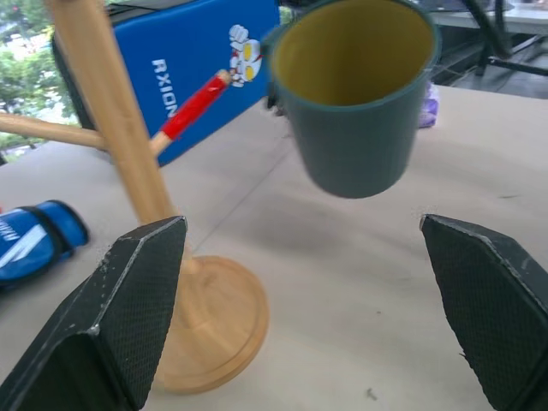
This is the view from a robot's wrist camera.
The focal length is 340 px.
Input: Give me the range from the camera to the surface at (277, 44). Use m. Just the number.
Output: 0.194
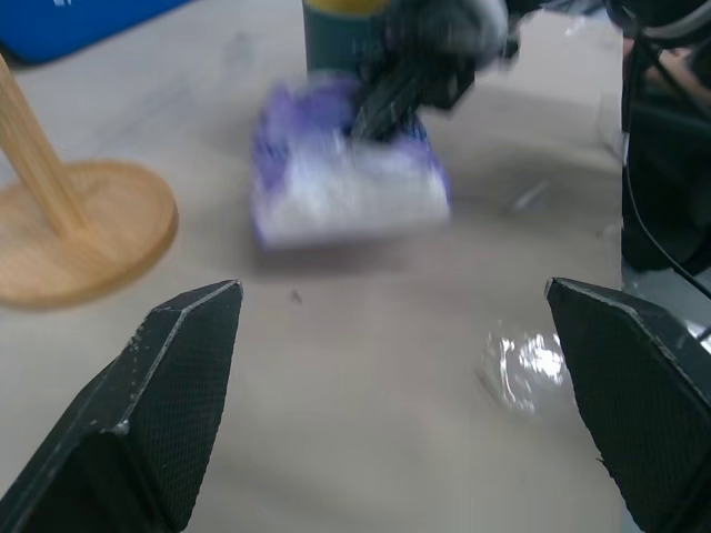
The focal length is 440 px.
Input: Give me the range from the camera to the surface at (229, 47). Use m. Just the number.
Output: 0.446
